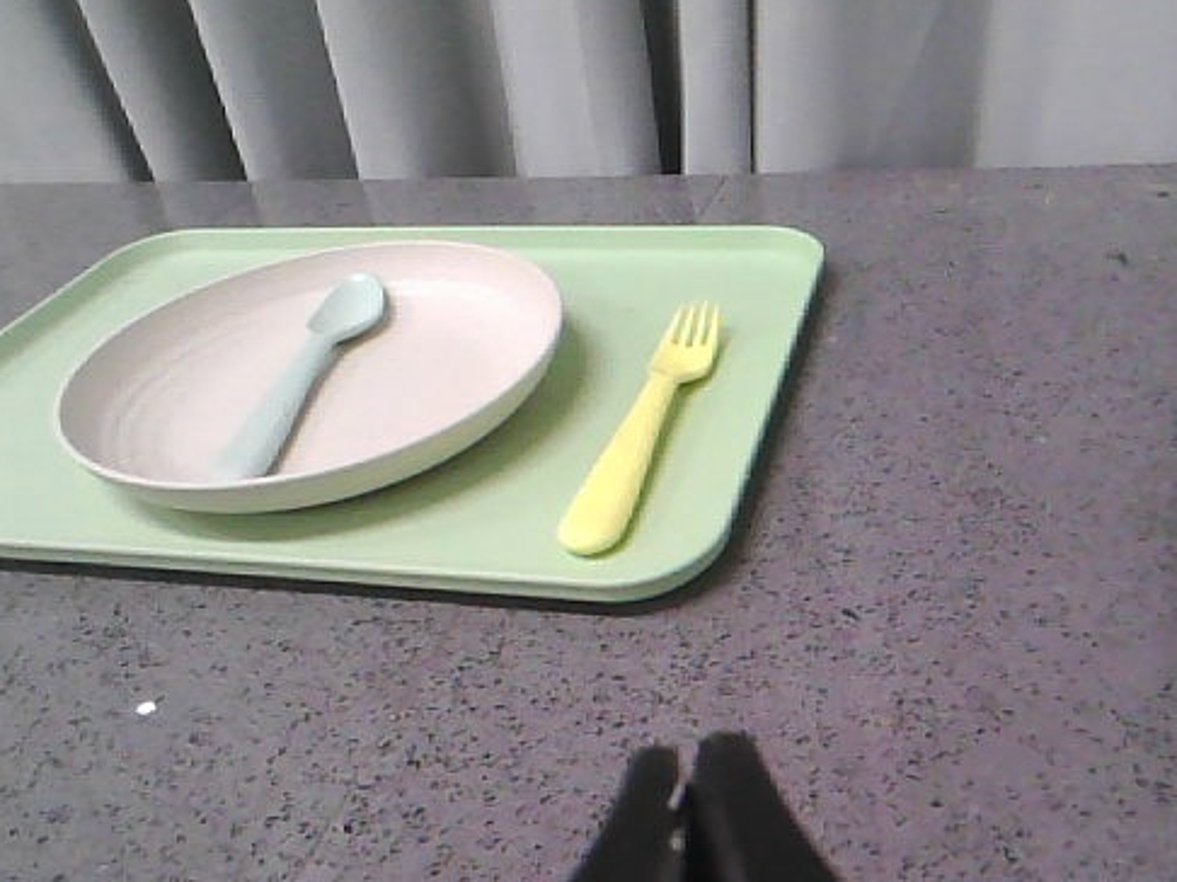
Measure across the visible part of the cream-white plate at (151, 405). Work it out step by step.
True size ≈ 19.0 cm
Edge pixels: (67, 445), (560, 313)
Size in the image = √((560 − 67)² + (445 − 313)²) = 510 px
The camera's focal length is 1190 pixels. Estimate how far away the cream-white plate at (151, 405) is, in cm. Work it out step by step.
Distance = focal length × true size ÷ size in the image = 1190 × 19.0 ÷ 510 = 44.3 cm
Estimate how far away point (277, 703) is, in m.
0.355
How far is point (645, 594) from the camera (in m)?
0.364
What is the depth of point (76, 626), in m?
0.397
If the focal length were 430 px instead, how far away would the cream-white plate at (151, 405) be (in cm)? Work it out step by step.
Distance = focal length × true size ÷ size in the image = 430 × 19.0 ÷ 510 = 16.0 cm
